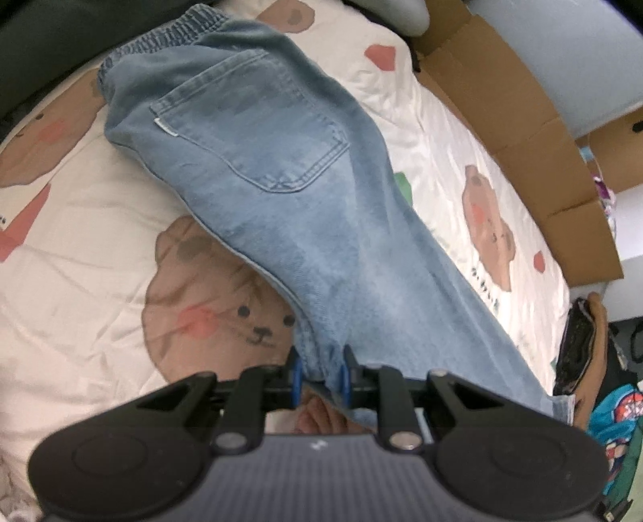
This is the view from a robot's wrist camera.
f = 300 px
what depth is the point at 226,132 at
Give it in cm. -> 18.0 cm.
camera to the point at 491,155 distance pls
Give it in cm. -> 59.0 cm.
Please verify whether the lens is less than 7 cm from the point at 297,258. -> No.
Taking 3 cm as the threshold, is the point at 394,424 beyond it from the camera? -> Yes.
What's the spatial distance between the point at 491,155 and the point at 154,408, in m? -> 0.779 m.
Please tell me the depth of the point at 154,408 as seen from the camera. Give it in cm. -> 7.2 cm.
